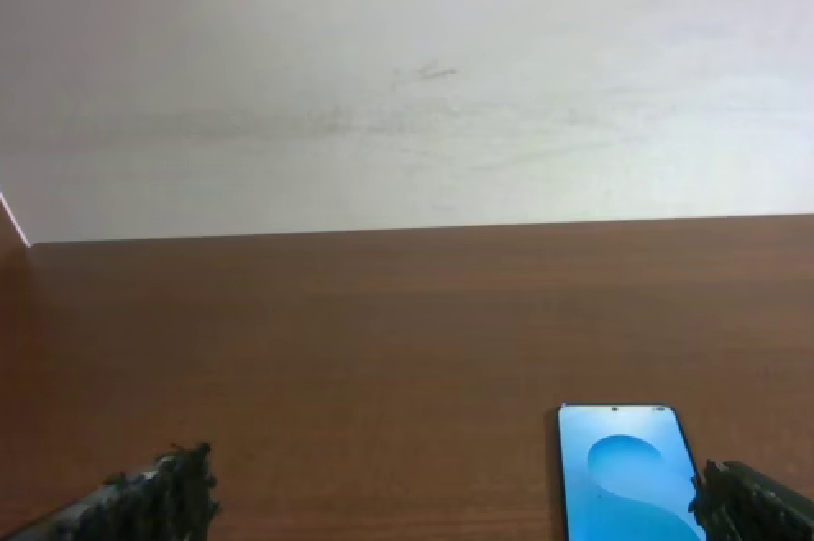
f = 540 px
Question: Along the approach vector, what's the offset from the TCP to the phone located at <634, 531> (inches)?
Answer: 4.6 inches

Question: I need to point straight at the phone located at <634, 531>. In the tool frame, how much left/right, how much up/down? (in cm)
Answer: 8.5 centimetres right and 15.2 centimetres down

